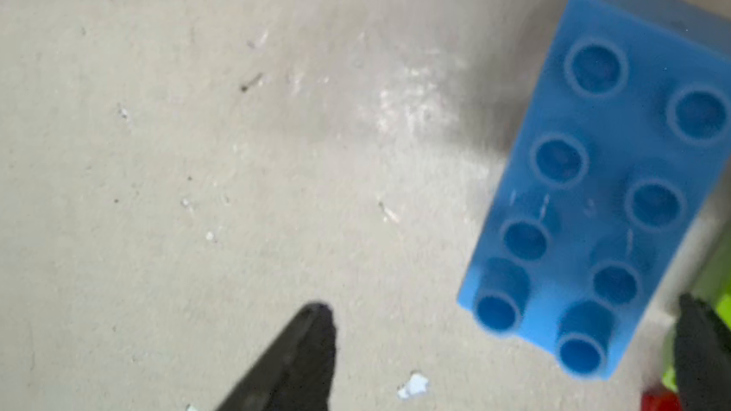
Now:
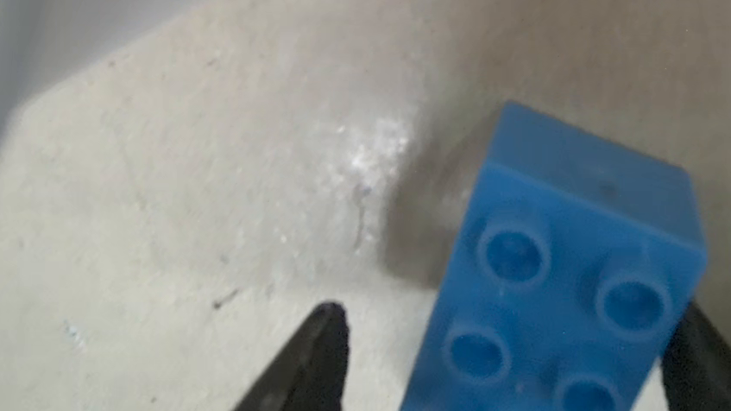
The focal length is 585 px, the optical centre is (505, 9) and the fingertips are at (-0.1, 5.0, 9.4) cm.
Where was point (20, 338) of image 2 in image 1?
[81, 120]
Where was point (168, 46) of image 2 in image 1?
out of view
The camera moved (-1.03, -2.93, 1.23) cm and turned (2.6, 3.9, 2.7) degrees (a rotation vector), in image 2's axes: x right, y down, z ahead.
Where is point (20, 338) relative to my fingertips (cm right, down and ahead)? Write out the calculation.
Match in image 1: (81, 120)
Lens distortion: small
Without the rotation = (81, 120) rotated by (-2.6, -3.9, -2.7) degrees = (19, 177)
Disparity in y = 177 - 338 = -161 px
Pixels from centre = 177 - 9 = 168 px
Depth = (focal length × move down - pixels from centre × move ahead) / disparity = (585 × (-2.93) - 168 × 1.23) / (-161) = (-1714.05 - 206.64) / (-161) = -1920.69 / (-161) = 11.9 cm
Right of the camera ≈ -9.9 cm
Down from the camera ≈ 6.3 cm
From the fingertips = (right, down, depth) - fingertips = (-9.9, 6.3, 11.9) - (-0.1, 5.0, 9.4) = (-9.8, 1.3, 2.5) cm
Between the fingers? no
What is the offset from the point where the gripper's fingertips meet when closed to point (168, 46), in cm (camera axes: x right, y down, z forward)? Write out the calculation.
Match in image 1: out of view, so can't triangulate
Depth by eye ≈ 10.2 cm
Right of the camera = (x - centre x) × depth / focal length = (168 - 505) × 10.2 / 585 = -5.9 cm
Down from the camera = (y - centre y) × depth / focal length = (46 - 9) × 10.2 / 585 = 0.6 cm
From the fingertips = (right, down, depth) - fingertips = (-5.9, 0.6, 10.2) - (-0.1, 5.0, 9.4) = (-5.8, -4.4, 0.8) cm
Between the fingers? no
